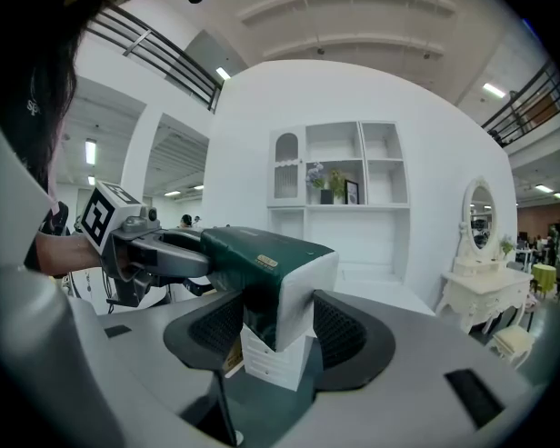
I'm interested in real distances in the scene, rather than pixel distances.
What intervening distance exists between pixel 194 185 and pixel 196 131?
10.624ft

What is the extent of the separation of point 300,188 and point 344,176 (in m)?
0.37

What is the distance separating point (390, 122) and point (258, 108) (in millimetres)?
1464

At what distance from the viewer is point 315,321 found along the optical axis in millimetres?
97

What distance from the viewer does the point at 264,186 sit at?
1.35 m

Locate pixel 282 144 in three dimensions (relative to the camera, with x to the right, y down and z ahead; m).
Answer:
(0.016, -0.636, 1.010)

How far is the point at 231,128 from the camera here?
5.158 ft

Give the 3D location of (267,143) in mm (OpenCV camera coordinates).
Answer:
(-134, -865, 1337)

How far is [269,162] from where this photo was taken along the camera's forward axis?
1045 millimetres

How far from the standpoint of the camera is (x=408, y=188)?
68.2cm

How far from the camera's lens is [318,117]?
1114mm

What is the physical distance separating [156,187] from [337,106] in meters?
6.58

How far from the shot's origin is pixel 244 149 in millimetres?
1467

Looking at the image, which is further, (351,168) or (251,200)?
(251,200)

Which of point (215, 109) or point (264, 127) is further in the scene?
point (215, 109)

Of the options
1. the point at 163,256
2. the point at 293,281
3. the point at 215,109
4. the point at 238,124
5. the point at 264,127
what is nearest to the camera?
the point at 293,281

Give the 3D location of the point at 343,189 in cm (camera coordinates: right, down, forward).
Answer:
(49.4, -26.9, 99.7)

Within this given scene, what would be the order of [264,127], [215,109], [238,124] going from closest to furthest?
[264,127]
[238,124]
[215,109]

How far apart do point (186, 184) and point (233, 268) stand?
5398 mm

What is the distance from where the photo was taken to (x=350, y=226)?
1.05m

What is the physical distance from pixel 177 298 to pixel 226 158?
1589mm

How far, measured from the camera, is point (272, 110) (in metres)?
1.32

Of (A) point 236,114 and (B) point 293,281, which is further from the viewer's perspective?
(A) point 236,114
